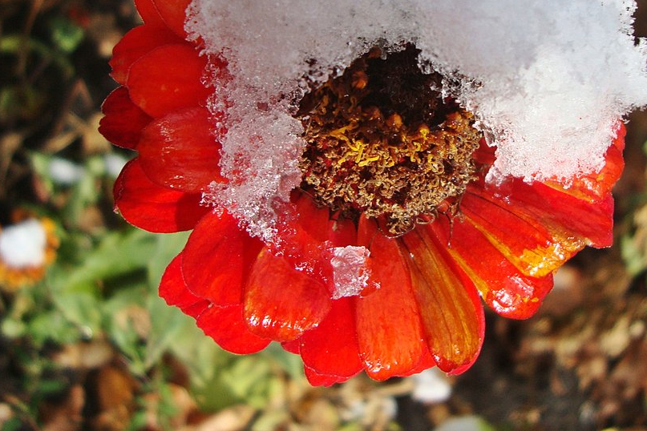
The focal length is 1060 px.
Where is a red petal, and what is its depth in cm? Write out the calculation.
Location: (388, 312)
Edge pixels: (370, 220), (393, 376)
Size in pixels = √((393 - 370)² + (376 - 220)²) = 158 px
True size ≈ 2.0 cm
Distance = focal length × true size / size in pixels = 1060 × 2.0 / 158 = 13.4 cm
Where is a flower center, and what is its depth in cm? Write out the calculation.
Location: (386, 142)
Edge pixels: (317, 88), (457, 197)
Size in pixels = √((457 - 317)² + (197 - 88)²) = 177 px
True size ≈ 2.3 cm
Distance = focal length × true size / size in pixels = 1060 × 2.3 / 177 = 13.8 cm
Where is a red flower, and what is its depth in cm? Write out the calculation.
Location: (335, 231)
Edge pixels: (104, 112), (536, 304)
Size in pixels = √((536 - 104)² + (304 - 112)²) = 473 px
True size ≈ 6.1 cm
Distance = focal length × true size / size in pixels = 1060 × 6.1 / 473 = 13.7 cm
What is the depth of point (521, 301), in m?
0.141
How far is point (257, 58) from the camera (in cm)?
12.6
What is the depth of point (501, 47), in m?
0.127
